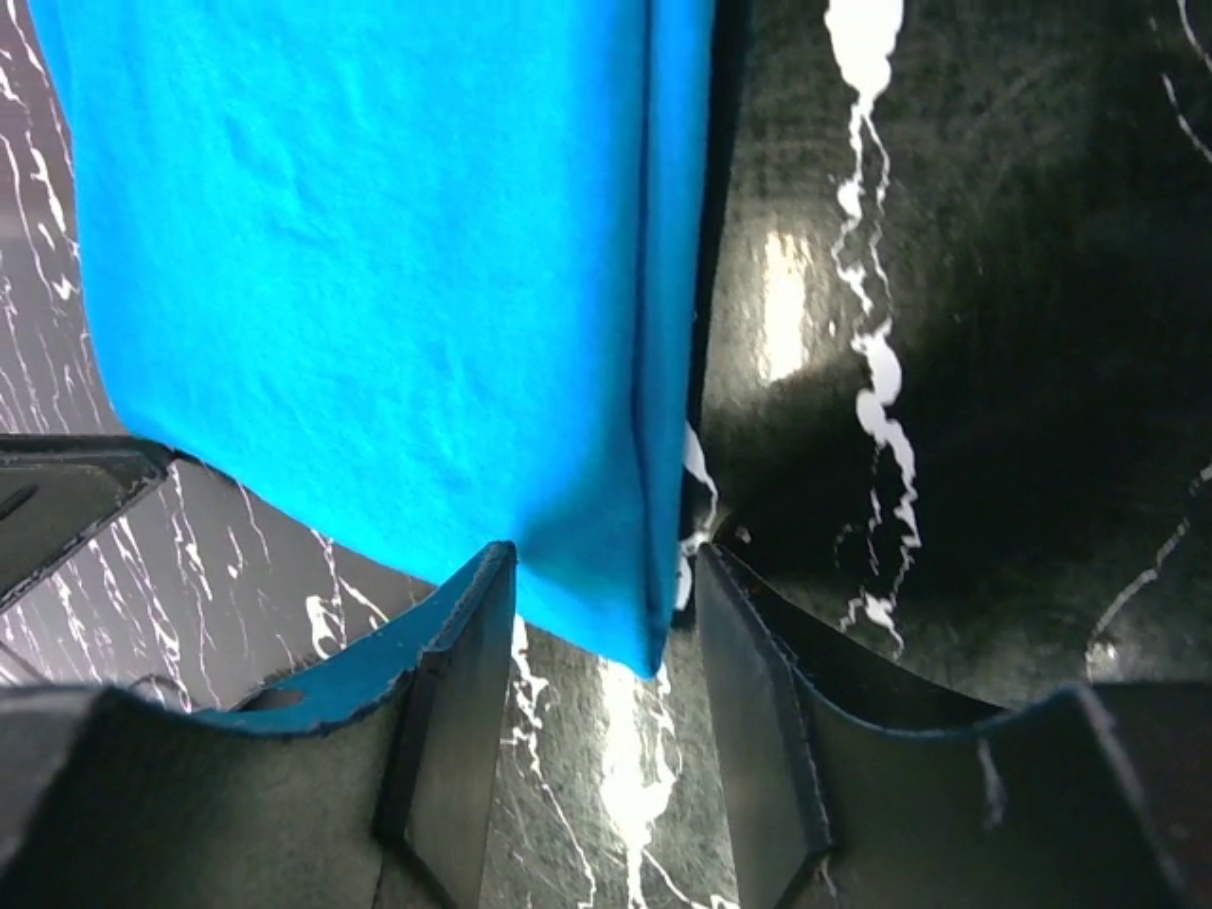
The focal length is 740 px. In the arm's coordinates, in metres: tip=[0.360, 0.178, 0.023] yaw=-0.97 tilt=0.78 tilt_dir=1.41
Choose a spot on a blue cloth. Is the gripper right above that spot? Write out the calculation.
Blue cloth: pixel (389, 231)
Where the gripper would land: (604, 559)
Offset right in the picture ≈ -0.051 m
Offset up in the picture ≈ 0.062 m
Picture right, in the arm's axes = (cos(yaw), sin(yaw)) = (cos(-0.97), sin(-0.97)) = (0.565, -0.825)
Picture up, in the arm's axes = (-sin(yaw), cos(yaw)) = (0.825, 0.565)
Move = offset right × picture right + offset up × picture up = -0.051 × (0.565, -0.825) + 0.062 × (0.825, 0.565) = (0.022, 0.077) m
Target = tip + move = (0.360, 0.178) + (0.022, 0.077) = (0.382, 0.255) m
Length of the move = √(0.022² + 0.077²) = 0.080 m
Lined up (within 0.02 m)? 0.080 ≥ 0.02, so no
